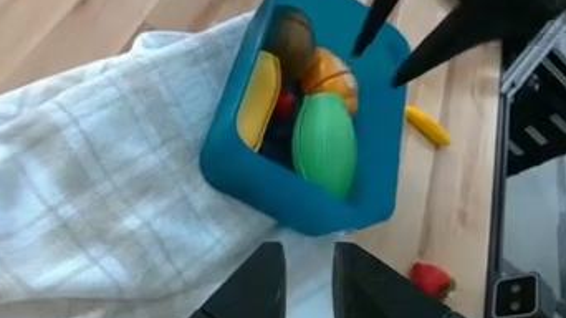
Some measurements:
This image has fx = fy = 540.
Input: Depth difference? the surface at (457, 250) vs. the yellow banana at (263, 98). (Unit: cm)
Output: 15.0 cm.
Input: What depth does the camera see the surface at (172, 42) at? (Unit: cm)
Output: 40.4 cm.
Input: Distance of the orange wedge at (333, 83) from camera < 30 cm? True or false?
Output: False.
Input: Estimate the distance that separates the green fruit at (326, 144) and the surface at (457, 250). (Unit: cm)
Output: 22.4 cm.
